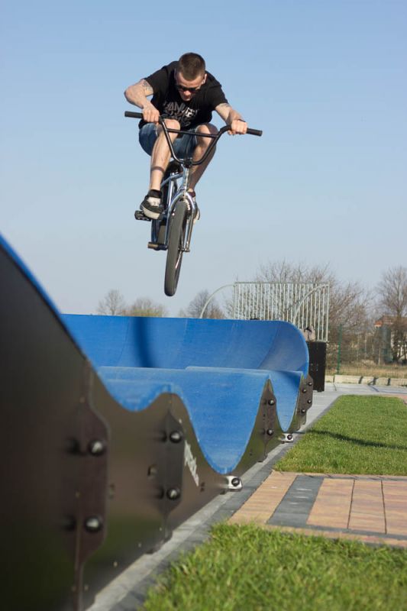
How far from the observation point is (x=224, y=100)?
5.41 m

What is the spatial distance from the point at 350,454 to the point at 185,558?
3.43 metres

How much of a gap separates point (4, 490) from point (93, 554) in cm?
36

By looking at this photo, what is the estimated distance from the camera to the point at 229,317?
36.4 m

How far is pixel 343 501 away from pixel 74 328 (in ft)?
13.2

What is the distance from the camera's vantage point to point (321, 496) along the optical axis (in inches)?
163

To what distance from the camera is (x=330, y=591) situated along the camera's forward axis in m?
2.33

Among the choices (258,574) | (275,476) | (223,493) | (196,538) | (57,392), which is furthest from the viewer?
(275,476)

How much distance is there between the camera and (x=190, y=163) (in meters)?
5.59

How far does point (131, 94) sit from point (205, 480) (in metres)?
3.16

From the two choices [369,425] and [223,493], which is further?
[369,425]

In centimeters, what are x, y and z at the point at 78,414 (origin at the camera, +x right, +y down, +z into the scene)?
(-33, 29, 186)

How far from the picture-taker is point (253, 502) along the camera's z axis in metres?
3.99

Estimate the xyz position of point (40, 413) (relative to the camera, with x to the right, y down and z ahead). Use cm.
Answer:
(-41, 27, 175)

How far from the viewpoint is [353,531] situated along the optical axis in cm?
334

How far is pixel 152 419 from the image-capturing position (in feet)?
7.79

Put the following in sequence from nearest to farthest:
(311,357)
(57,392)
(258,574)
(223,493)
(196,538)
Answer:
1. (57,392)
2. (258,574)
3. (196,538)
4. (223,493)
5. (311,357)

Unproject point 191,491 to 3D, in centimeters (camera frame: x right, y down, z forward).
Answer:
(-5, 77, 290)

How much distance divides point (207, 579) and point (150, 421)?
1.88 feet

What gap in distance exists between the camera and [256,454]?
463 centimetres

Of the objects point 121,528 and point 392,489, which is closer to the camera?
point 121,528

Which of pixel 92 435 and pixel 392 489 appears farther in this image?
pixel 392 489

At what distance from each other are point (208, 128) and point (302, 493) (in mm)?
2931
